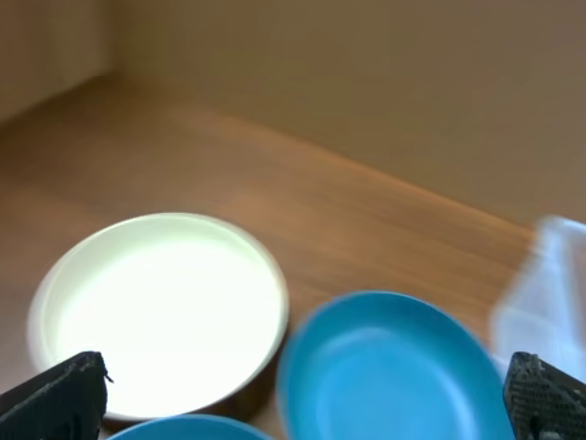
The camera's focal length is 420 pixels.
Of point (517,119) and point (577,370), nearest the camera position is point (577,370).
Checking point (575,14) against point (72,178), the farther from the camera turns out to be point (72,178).
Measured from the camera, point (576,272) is 15.8 in away.
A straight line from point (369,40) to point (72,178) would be 15.6 in long.
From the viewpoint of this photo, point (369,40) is 20.0 in away.
